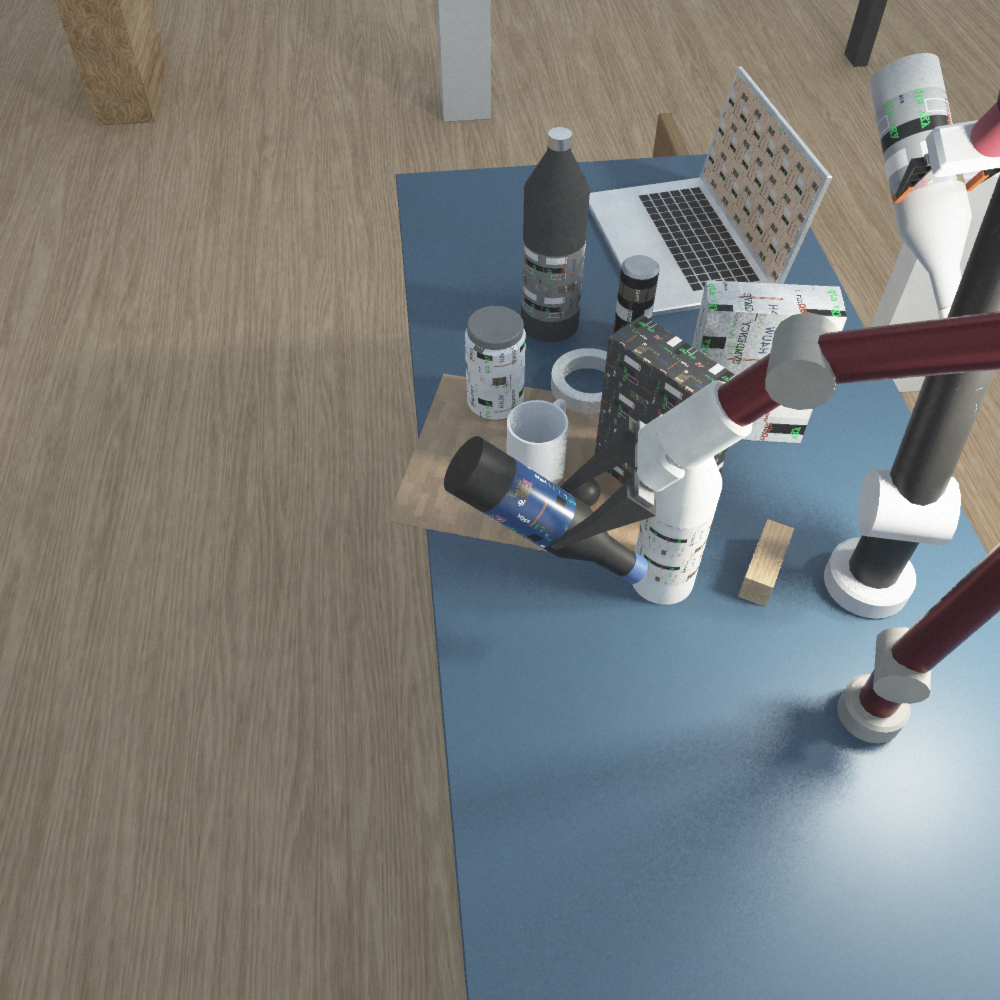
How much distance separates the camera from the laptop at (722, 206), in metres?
1.6
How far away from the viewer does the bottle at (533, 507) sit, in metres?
0.9
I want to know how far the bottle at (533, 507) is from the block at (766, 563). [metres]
0.4
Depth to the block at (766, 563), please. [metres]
1.1
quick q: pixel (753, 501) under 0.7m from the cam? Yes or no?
No.
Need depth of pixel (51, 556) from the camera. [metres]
2.2
